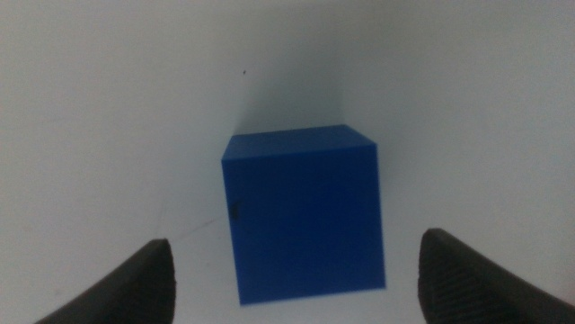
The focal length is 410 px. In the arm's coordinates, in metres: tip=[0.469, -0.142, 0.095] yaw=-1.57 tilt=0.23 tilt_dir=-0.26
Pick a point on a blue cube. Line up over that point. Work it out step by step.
Blue cube: pixel (305, 211)
Going straight down, the gripper lands at: (300, 243)
Gap right in the image ≈ 0.002 m
Gap up in the image ≈ 0.010 m
Image right, in the arm's axes = (cos(yaw), sin(yaw)) = (cos(-1.57), sin(-1.57)) = (0.001, -1.000)
Image up, in the arm's axes = (-sin(yaw), cos(yaw)) = (1.000, 0.001)
Move = gap right * image right + gap up * image up = 0.002 * (0.001, -1.000) + 0.010 * (1.000, 0.001) = (0.010, -0.002) m
New position = tip + move = (0.469, -0.142) + (0.010, -0.002) = (0.479, -0.144) m
Length of the move = sqrt(0.010^2 + (-0.002)^2) = 0.010 m
Lined up before the move (within 0.02 m)? 0.010 < 0.02, so yes
